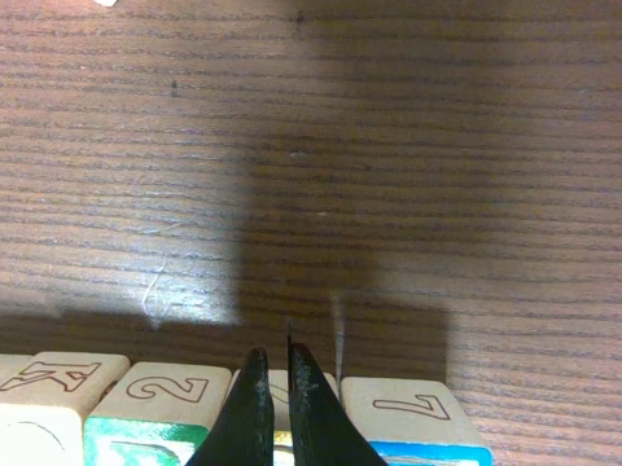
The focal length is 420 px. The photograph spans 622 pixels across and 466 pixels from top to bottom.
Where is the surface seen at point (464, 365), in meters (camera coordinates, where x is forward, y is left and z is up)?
(0.123, -0.043, -0.038)

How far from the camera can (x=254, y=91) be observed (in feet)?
0.37

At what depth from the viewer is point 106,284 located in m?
0.12

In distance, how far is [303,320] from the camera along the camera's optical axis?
0.397 ft

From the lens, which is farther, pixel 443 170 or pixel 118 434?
pixel 443 170

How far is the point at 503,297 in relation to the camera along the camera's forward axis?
0.398ft

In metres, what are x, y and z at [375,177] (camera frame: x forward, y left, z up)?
(0.117, -0.017, 0.015)

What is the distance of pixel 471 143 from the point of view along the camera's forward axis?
0.12 meters

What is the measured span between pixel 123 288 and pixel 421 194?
0.291ft

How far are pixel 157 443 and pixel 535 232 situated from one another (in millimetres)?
110

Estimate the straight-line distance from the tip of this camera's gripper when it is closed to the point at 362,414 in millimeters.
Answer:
25

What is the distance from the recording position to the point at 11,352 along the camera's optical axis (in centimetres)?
12.0

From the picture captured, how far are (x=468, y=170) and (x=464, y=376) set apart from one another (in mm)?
58

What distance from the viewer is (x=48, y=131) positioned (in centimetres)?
11.3

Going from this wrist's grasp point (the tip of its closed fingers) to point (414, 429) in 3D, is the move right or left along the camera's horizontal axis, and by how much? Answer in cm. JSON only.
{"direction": "right", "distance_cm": 3.3}

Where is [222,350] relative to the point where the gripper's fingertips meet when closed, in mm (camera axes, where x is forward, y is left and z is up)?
(27, 16, 0)

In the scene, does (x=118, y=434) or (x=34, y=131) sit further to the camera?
(x=34, y=131)

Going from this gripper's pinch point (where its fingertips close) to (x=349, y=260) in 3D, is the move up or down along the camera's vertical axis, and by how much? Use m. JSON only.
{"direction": "up", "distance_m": 0.027}

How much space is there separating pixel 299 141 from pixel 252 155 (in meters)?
0.01

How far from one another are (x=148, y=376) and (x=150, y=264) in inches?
1.22

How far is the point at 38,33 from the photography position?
0.11 meters

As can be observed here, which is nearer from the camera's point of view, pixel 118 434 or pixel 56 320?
pixel 118 434

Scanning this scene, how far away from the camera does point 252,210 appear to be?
117 mm

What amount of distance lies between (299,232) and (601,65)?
89 millimetres

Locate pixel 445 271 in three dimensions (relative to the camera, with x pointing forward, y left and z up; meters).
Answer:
(0.120, -0.037, -0.011)
